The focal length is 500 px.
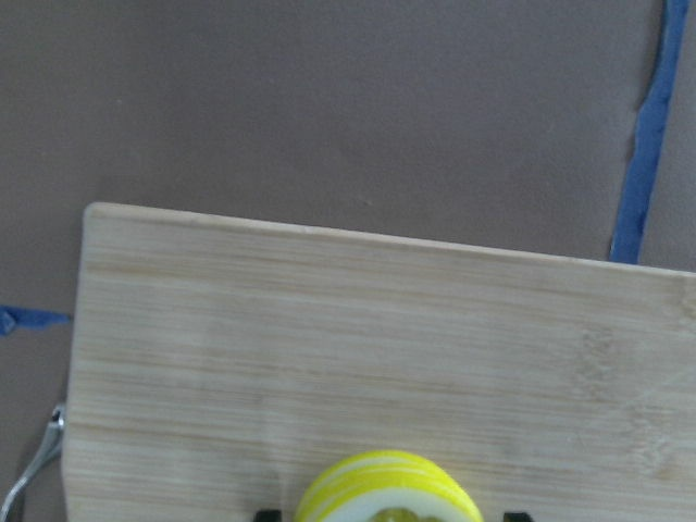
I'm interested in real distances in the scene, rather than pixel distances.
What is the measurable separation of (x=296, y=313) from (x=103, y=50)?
10.4cm

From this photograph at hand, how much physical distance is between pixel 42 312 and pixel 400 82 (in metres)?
0.138

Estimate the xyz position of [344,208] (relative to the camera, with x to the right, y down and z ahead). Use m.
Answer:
(-0.002, -0.017, 0.165)

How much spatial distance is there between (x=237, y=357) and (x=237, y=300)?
0.017 metres

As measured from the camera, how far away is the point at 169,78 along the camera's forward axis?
16.0cm

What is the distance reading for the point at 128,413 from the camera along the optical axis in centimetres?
14.9

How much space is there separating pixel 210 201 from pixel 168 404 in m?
0.064

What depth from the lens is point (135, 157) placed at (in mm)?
162

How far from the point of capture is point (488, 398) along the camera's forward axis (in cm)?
15.3

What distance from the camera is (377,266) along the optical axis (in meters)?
0.149

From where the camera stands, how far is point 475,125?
0.165 meters

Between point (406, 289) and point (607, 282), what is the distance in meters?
0.061

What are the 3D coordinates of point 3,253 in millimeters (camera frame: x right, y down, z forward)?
(-112, -2, 162)

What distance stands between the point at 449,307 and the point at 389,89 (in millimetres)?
73

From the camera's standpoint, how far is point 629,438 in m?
0.156

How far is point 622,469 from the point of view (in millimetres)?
156

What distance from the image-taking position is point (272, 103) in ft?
0.532

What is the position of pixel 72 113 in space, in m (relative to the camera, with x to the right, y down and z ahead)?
(-0.088, -0.046, 0.160)
